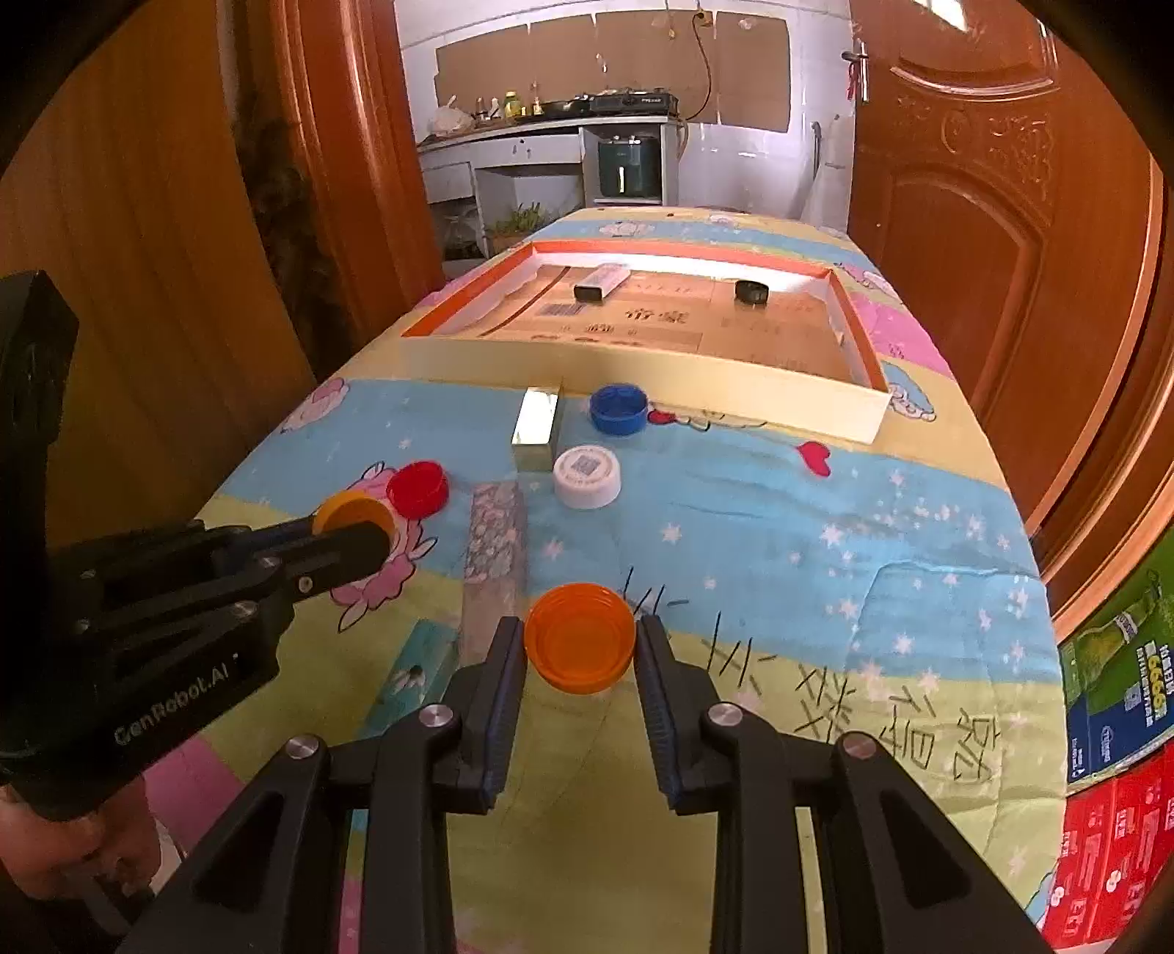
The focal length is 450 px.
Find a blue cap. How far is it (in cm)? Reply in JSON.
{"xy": [617, 405], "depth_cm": 23.7}
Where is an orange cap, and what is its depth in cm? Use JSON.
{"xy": [580, 630], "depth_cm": 12.0}
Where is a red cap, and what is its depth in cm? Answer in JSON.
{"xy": [417, 488], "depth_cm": 20.7}
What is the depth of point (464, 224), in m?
1.83
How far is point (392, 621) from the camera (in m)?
0.17
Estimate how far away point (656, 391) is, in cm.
24.0
